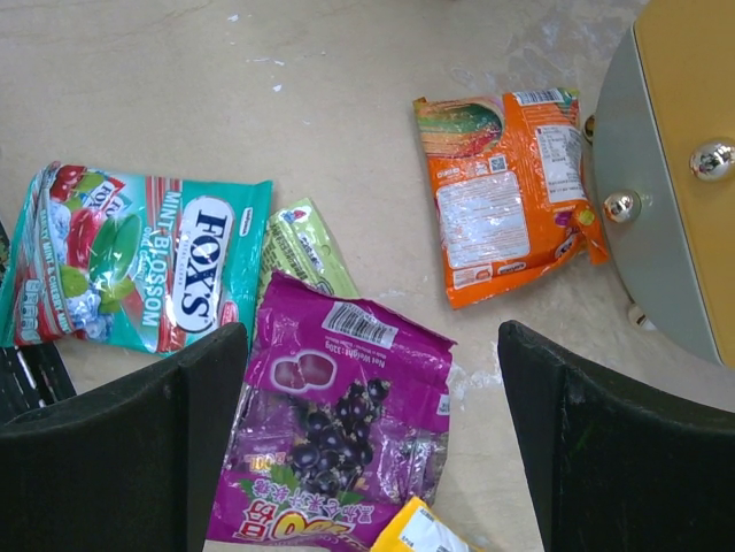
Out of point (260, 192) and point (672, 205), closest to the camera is point (672, 205).
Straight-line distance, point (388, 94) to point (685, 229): twenty-three centimetres.
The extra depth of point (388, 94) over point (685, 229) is eleven centimetres.
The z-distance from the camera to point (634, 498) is seven centimetres.
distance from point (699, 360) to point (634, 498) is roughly thirty-five centimetres
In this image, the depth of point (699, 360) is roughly thirty-five centimetres.
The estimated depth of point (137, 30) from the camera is thirty-six centimetres.
